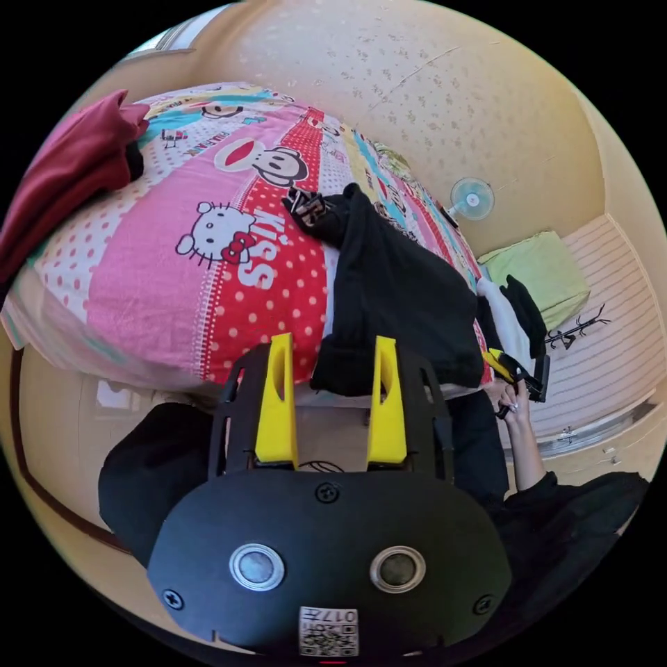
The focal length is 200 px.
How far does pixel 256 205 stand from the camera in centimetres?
18.5

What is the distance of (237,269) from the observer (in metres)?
0.152

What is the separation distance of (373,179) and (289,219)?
54.3 cm

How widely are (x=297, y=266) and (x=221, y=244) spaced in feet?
0.254

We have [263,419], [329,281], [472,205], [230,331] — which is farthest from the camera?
[472,205]

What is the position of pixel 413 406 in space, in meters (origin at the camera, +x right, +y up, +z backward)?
(0.034, -0.029, -0.078)

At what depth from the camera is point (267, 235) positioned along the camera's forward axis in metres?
0.178

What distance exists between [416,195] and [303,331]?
1.198 meters

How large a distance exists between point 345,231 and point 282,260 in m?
0.092

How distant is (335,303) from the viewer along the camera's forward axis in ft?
0.649

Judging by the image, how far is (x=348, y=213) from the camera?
0.225 m

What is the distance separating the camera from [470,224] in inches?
60.46

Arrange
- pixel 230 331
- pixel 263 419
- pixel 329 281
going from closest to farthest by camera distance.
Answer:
pixel 263 419, pixel 230 331, pixel 329 281

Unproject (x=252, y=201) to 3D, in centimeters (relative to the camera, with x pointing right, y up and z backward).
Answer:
(-9.8, 16.3, -18.5)

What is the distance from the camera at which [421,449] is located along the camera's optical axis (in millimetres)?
62

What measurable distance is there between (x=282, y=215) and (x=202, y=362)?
0.608 feet

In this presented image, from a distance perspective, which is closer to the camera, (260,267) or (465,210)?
(260,267)

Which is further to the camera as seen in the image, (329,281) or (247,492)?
(329,281)

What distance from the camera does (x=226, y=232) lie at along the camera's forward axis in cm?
15.1

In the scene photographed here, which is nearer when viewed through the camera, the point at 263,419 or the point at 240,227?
the point at 263,419

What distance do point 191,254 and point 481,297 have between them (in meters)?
0.866

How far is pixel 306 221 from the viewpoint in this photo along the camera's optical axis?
0.206 m

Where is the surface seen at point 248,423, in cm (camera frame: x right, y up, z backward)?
(-3.5, -3.3, -7.0)
